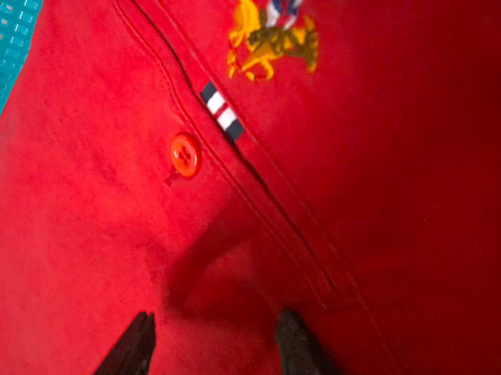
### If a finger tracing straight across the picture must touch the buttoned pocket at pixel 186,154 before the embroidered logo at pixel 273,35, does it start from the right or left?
left

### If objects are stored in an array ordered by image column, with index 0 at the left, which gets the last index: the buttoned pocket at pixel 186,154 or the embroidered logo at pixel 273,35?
the embroidered logo

